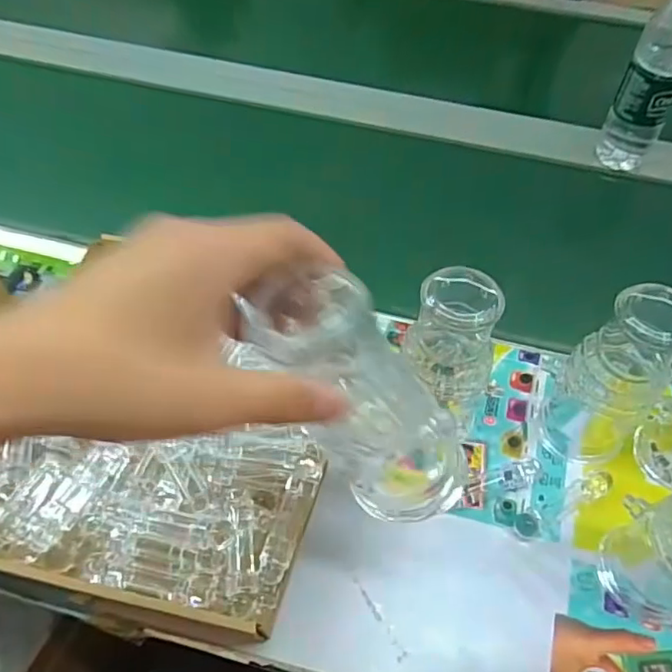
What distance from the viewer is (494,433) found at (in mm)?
505

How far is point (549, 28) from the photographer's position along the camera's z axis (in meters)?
1.20

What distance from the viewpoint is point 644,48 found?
0.62 m

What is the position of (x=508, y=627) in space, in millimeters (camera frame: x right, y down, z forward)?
(133, 224, 411)

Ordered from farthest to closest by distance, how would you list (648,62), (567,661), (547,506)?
(648,62), (547,506), (567,661)

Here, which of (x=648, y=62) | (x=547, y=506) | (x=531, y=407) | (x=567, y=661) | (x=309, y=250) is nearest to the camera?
(x=309, y=250)

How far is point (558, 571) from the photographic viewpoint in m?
0.43

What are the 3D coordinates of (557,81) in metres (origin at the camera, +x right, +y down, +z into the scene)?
(0.468, -0.528, 1.218)

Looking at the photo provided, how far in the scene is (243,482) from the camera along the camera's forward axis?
460 mm

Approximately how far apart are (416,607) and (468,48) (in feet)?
4.62

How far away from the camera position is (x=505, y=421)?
512 mm

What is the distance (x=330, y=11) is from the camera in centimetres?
167.7

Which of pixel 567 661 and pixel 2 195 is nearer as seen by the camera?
pixel 567 661

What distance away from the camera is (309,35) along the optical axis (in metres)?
1.77

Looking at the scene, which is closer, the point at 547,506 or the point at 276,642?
the point at 276,642

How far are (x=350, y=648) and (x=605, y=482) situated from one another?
0.25m

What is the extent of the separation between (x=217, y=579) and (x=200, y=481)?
0.07 metres

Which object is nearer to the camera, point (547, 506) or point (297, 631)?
point (297, 631)

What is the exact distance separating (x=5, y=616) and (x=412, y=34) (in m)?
1.60

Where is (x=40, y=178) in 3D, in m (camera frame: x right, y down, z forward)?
(-0.723, -0.379, 1.506)

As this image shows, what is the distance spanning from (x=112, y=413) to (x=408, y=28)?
5.462 ft

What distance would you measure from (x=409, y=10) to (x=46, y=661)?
1630 millimetres

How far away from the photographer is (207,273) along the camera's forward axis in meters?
0.22
